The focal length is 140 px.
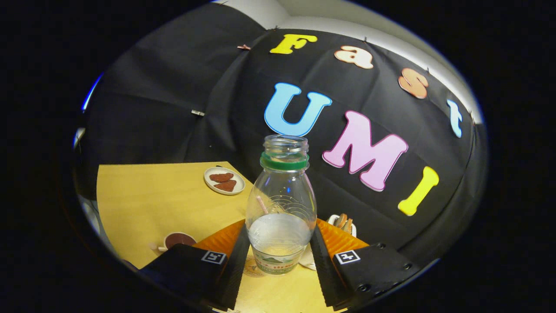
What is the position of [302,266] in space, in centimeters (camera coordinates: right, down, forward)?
(6.4, 36.6, 31.9)

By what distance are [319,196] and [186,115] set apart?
3.533 feet

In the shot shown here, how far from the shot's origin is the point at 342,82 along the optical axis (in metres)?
0.571

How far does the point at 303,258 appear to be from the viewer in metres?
0.333

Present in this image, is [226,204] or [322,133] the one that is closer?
[226,204]

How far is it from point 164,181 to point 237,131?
562mm

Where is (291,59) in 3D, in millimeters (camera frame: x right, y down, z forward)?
(62, -746, 672)

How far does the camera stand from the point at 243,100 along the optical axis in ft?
2.713

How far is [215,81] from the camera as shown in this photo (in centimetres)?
83.4

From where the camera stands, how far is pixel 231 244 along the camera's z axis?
88 mm

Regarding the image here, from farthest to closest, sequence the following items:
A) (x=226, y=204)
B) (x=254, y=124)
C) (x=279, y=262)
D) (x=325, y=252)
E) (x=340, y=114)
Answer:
(x=254, y=124) > (x=340, y=114) > (x=226, y=204) > (x=279, y=262) > (x=325, y=252)

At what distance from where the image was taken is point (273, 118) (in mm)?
739

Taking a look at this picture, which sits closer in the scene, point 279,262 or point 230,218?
point 279,262

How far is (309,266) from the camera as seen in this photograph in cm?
31.1

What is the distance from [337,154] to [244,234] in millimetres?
592

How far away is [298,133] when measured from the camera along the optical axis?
0.682 m

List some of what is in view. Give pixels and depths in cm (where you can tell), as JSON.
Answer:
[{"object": "uncapped bottle", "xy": [281, 204], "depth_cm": 9.5}, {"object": "yellow table", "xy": [147, 195]}]

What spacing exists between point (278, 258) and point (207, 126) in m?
1.081
